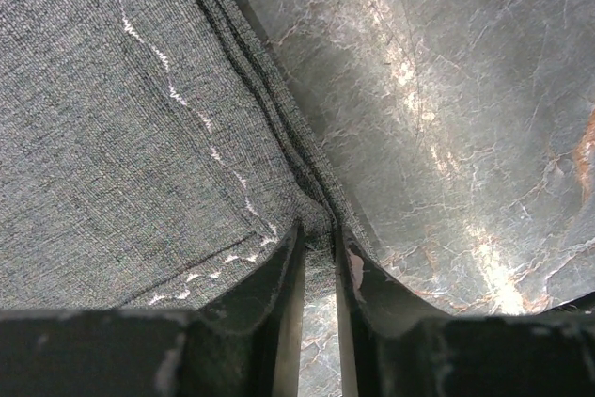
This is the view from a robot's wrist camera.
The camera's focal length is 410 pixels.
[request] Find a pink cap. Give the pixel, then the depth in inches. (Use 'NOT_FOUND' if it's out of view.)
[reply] NOT_FOUND
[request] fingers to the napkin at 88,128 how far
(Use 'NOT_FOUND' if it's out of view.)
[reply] 3.4 inches
